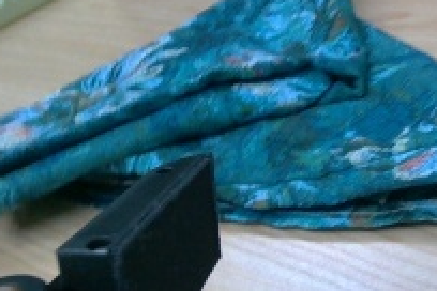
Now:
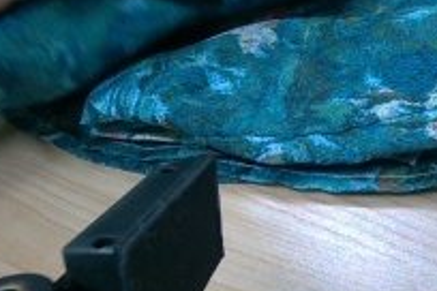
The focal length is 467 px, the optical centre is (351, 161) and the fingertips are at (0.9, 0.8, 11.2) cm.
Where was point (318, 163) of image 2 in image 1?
[299, 206]
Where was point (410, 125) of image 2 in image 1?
[379, 168]
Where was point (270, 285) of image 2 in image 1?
out of view
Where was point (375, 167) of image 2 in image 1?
[349, 206]
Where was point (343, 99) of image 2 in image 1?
[323, 150]
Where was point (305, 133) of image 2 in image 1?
[287, 179]
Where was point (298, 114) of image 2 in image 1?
[281, 161]
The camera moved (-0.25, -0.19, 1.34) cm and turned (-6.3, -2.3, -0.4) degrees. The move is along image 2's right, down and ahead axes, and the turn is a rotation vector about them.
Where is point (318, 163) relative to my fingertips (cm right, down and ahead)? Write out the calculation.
In image 1: (299, 206)
Lens distortion: small
Without the rotation = (299, 206) rotated by (6.3, 2.3, 0.4) degrees = (318, 154)
Parallax in y = 154 - 163 = -9 px, too small to triangulate
Depth ≈ 15.4 cm
Right of the camera = (x - centre x) × depth / focal length = (318 - 351) × 15.4 / 467 = -1.1 cm
Down from the camera = (y - centre y) × depth / focal length = (163 - 161) × 15.4 / 467 = 0.1 cm
From the fingertips = (right, down, depth) - fingertips = (-1.1, 0.1, 15.4) - (0.9, 0.8, 11.2) = (-2.0, -0.7, 4.2) cm
Would closing now pinch that exact spot? no
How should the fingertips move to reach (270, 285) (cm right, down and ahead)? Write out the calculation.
In image 1: out of view, so can't triangulate
Depth ≈ 13.8 cm
Right of the camera = (x - centre x) × depth / focal length = (270 - 351) × 13.8 / 467 = -2.4 cm
Down from the camera = (y - centre y) × depth / focal length = (285 - 161) × 13.8 / 467 = 3.7 cm
From the fingertips = (right, down, depth) - fingertips = (-2.4, 3.7, 13.8) - (0.9, 0.8, 11.2) = (-3.3, 2.9, 2.6) cm
Would closing now pinch that exact spot? no
